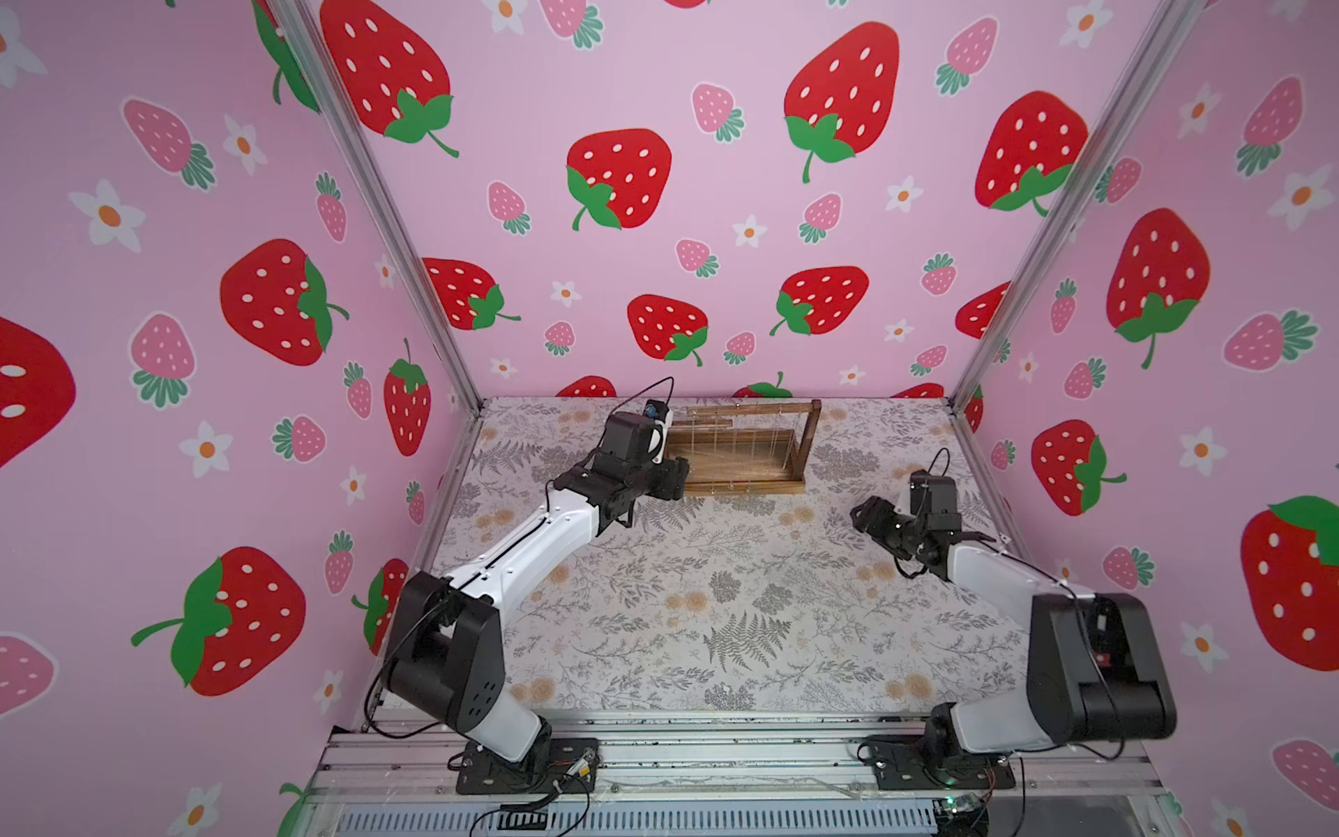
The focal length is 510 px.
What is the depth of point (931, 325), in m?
1.125
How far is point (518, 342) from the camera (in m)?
1.133
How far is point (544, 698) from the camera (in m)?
0.819
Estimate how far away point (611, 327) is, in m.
1.124
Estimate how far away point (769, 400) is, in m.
1.257
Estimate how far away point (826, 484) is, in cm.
109.0
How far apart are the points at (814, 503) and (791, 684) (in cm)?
36.5
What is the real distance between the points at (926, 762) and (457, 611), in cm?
68.3
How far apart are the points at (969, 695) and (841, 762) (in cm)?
24.1
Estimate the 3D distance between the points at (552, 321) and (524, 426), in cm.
25.8
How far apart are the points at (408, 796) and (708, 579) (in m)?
0.555
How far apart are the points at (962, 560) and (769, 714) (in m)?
0.396
